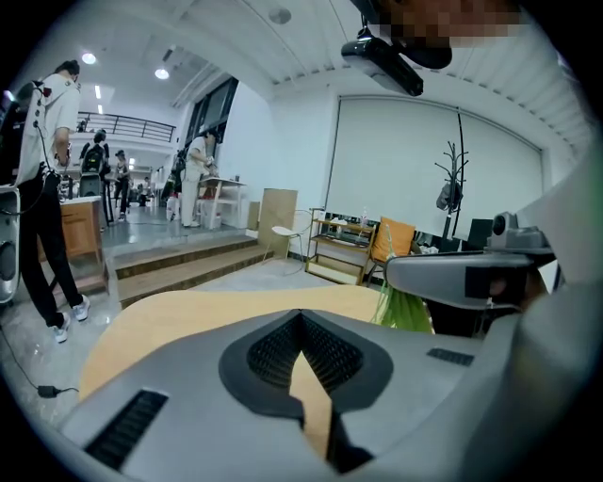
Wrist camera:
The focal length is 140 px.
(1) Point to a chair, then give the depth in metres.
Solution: [377, 249], 1.4 metres
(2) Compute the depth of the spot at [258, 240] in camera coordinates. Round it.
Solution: 2.2 metres
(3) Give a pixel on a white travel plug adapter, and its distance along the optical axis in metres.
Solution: I'd need a view that shows the white travel plug adapter, and this one doesn't.
